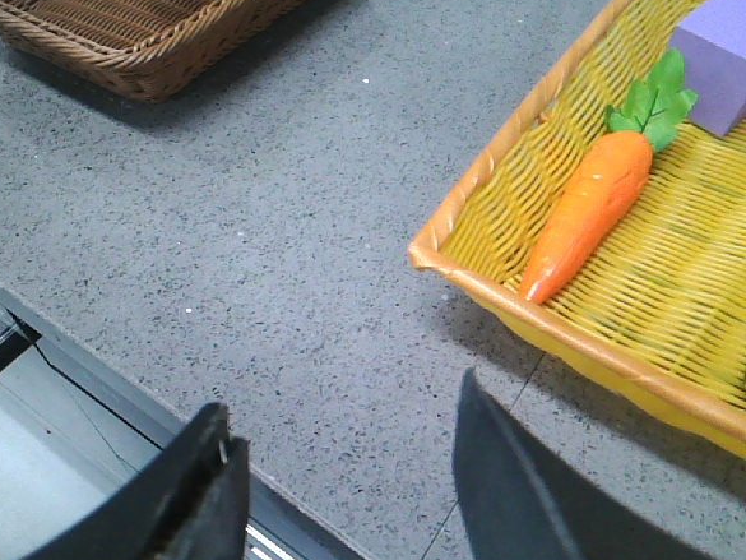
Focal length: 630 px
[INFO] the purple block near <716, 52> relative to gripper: 228 mm to the right, then 61 mm up, then 313 mm forward
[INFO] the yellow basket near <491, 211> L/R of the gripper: Right
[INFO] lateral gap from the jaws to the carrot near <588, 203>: 137 mm to the right
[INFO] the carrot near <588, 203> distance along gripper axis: 247 mm
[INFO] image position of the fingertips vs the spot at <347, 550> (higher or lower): Higher
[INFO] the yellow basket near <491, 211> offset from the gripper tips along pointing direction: 231 mm
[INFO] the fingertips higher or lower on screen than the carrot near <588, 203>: Lower
